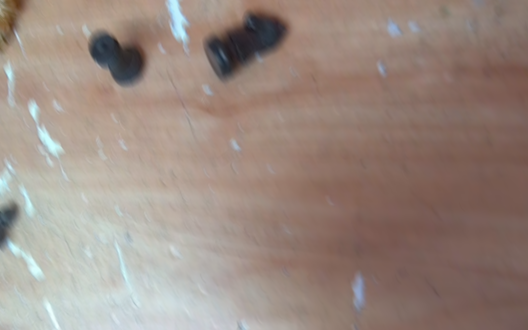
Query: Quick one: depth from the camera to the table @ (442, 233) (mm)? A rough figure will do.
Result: Approximately 163 mm.
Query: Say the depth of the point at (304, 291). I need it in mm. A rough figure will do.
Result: Approximately 164 mm.
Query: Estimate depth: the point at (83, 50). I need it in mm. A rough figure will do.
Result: Approximately 189 mm.
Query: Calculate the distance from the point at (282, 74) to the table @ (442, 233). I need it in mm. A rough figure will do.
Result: Approximately 84 mm.
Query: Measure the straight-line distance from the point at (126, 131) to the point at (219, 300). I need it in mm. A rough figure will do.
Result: Approximately 89 mm.
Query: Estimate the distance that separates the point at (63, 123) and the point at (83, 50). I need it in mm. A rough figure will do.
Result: Approximately 37 mm.
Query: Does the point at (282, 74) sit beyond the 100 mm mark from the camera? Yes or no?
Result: Yes.
